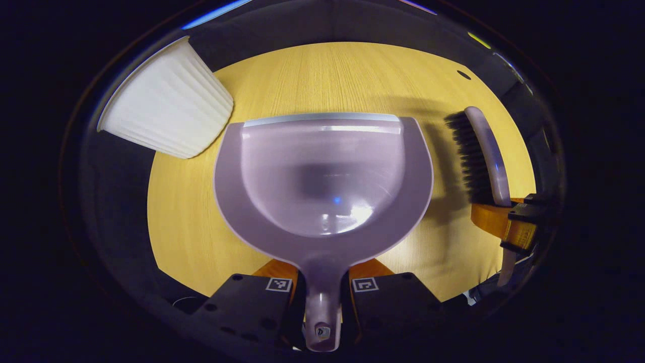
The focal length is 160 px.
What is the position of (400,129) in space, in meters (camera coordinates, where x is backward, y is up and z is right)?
(-0.144, 0.063, 0.082)

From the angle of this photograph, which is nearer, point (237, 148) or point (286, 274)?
point (286, 274)

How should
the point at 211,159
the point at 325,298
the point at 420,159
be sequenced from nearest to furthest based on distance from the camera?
the point at 325,298 → the point at 420,159 → the point at 211,159

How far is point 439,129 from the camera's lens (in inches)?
6.19

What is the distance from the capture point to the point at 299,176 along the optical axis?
15.0cm

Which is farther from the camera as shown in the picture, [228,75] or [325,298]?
[228,75]

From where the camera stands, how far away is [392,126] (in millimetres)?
143

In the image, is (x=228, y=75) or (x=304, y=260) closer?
(x=304, y=260)

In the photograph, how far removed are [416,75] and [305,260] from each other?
0.326 m

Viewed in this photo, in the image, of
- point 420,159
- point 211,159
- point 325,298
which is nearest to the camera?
point 325,298

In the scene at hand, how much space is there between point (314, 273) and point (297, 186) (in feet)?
0.288

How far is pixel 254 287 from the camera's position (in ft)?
0.208

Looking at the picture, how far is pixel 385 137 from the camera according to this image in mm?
146

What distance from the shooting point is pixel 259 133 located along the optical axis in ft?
0.484

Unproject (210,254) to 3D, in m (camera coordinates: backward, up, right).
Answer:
(-0.156, -0.107, -0.148)

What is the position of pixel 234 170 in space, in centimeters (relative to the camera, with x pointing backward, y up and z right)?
(-14.1, 1.5, -8.5)

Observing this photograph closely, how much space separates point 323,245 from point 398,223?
6.5cm

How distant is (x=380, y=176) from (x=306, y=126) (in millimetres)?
89

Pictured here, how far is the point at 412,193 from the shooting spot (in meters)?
0.125

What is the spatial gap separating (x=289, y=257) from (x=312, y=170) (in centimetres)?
9.0

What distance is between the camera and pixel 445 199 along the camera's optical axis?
0.468 feet

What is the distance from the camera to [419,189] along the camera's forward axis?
0.393 ft

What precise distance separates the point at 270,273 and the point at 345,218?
8.4cm
